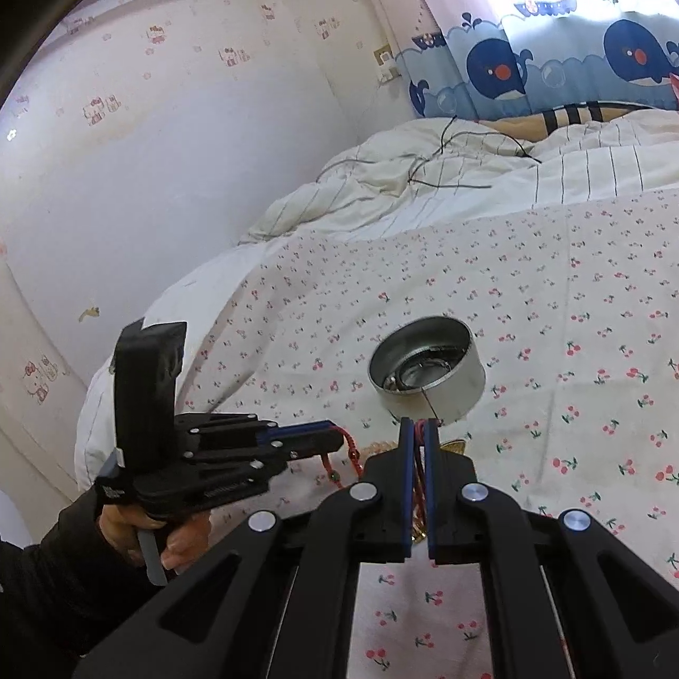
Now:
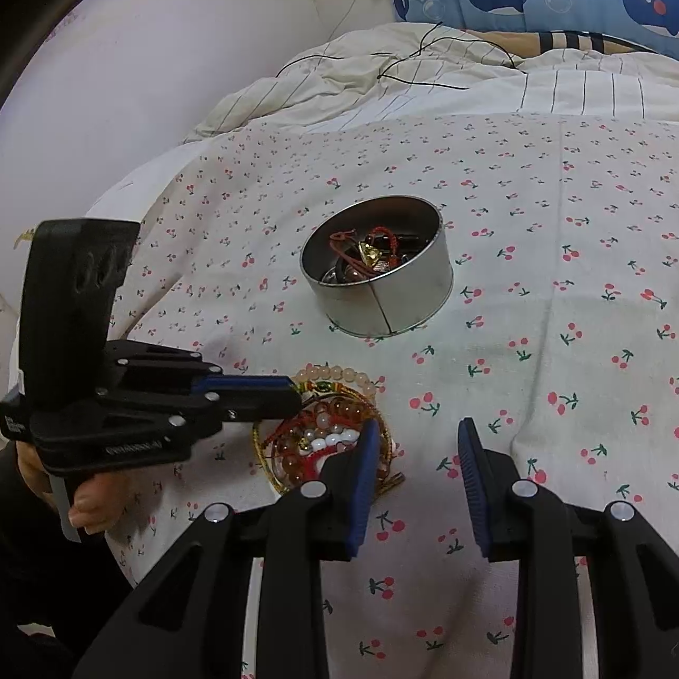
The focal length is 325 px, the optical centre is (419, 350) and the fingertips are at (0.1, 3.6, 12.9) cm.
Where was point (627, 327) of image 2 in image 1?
[615, 402]
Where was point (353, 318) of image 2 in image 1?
[411, 416]
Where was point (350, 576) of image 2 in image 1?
[411, 589]
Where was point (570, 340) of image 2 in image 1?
[570, 419]
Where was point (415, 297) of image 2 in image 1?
[456, 396]
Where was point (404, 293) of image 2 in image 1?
[448, 394]
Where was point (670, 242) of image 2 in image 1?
[656, 321]
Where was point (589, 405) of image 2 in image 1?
[585, 464]
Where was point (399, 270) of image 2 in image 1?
[445, 380]
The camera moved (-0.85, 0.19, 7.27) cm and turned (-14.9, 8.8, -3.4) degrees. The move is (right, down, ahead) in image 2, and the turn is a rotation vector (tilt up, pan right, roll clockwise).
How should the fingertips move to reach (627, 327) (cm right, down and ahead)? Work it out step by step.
Match in image 1: (615, 402)
Lens distortion: large, but it has little effect on this depth
Without the rotation = (615, 402) rotated by (14.9, -8.8, 3.4) degrees = (550, 325)
Disparity in x = 550 - 627 = -77 px
Pixels from centre = 550 - 419 = 131 px
Depth = (focal length × move right - pixels from centre × move ahead) / disparity = (325 × (-0.85) - 131 × 7.27) / (-77) = (-276.25 - 952.37) / (-77) = -1228.62 / (-77) = 16.0 cm
Right of the camera ≈ 12.1 cm
Down from the camera ≈ -1.3 cm
From the fingertips = (right, down, depth) - fingertips = (12.1, -1.3, 16.0) - (0.1, 3.6, 12.9) = (12.0, -4.9, 3.1) cm
Between the fingers? no
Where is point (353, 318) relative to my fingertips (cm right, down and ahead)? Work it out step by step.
Match in image 1: (411, 416)
Lens distortion: small
Without the rotation = (411, 416) rotated by (14.9, -8.8, 3.4) degrees = (359, 329)
Disparity in y = 329 - 318 = 11 px
Pixels from centre = 329 - 350 = -21 px
Depth = (focal length × move down - pixels from centre × move ahead) / disparity = (325 × 0.19 - (-21) × 7.27) / 11 = (61.75 - (-152.67)) / 11 = 214.42 / 11 = 19.5 cm
Right of the camera = (x - centre x) × depth / focal length = (353 - 419) × 19.5 / 325 = -4.0 cm
Down from the camera = (y - centre y) × depth / focal length = (318 - 350) × 19.5 / 325 = -1.9 cm
From the fingertips = (right, down, depth) - fingertips = (-4.0, -1.9, 19.5) - (0.1, 3.6, 12.9) = (-4.1, -5.5, 6.6) cm
Between the fingers? no
